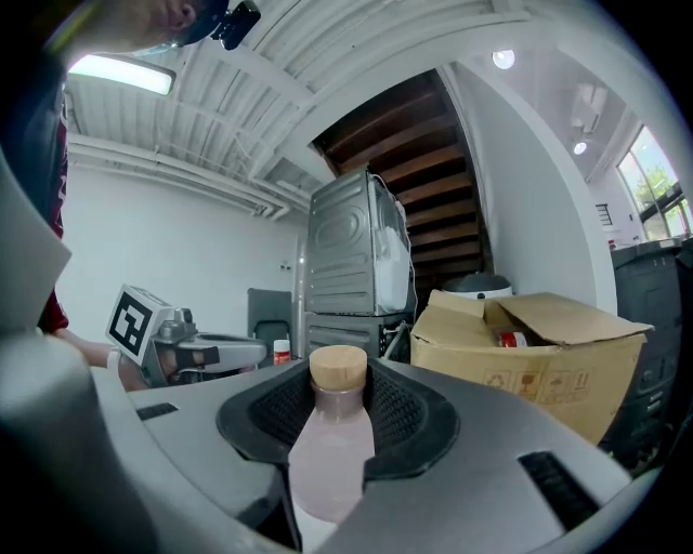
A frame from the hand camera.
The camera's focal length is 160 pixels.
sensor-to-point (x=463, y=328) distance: 1.5 feet.
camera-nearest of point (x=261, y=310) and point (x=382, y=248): Point (x=382, y=248).
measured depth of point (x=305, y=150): 4.3 feet.
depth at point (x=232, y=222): 6.2 feet.
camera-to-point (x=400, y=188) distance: 5.0 feet.
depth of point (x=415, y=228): 6.0 feet.
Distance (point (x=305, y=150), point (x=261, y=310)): 6.0 feet.
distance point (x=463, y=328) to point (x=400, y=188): 5.0 feet.
